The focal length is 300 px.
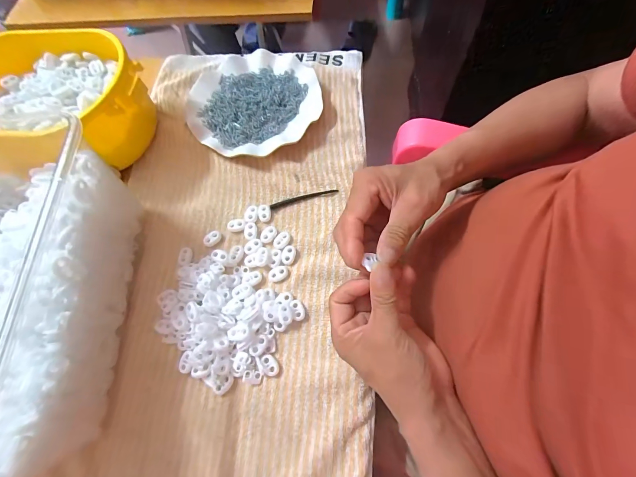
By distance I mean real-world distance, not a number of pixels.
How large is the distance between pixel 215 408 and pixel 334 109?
1.268ft

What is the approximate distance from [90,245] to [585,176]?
41.5 centimetres

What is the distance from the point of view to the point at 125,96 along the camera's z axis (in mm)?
340

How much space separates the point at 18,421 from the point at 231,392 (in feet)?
0.51

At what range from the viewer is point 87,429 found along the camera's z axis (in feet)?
0.87

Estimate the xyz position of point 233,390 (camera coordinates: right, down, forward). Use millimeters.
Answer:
(-84, 152, 297)

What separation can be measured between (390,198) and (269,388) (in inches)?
8.62

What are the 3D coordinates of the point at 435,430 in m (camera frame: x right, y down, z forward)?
(0.087, 0.141, 0.219)

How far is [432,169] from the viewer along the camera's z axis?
263 millimetres

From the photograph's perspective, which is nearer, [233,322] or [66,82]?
[233,322]

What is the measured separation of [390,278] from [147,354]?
0.922 feet

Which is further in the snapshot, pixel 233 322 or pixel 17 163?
pixel 17 163

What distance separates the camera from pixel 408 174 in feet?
0.86

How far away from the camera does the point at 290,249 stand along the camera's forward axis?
0.35 meters

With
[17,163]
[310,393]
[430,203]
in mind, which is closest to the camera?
[430,203]

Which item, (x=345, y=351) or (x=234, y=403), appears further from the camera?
(x=234, y=403)

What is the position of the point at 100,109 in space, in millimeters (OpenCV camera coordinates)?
(-236, -141, 324)

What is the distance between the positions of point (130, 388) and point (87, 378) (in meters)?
0.06

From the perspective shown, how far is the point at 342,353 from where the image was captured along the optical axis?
0.27 meters

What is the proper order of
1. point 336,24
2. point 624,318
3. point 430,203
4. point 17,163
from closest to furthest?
1. point 624,318
2. point 430,203
3. point 17,163
4. point 336,24

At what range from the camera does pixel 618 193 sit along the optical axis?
0.635 feet

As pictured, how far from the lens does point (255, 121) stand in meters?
0.41

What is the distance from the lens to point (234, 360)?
29.8cm
